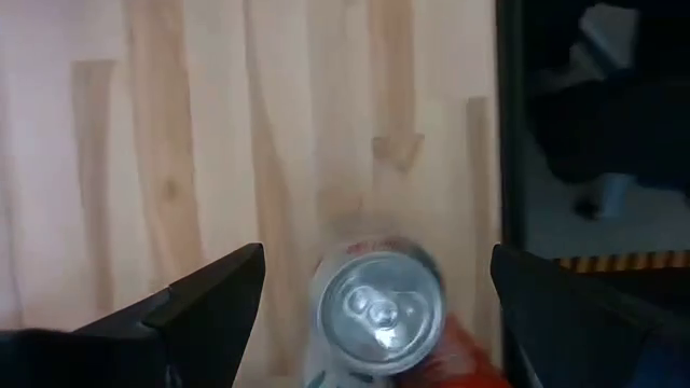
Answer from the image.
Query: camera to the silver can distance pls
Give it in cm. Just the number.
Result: 15.3
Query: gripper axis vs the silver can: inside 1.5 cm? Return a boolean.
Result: false
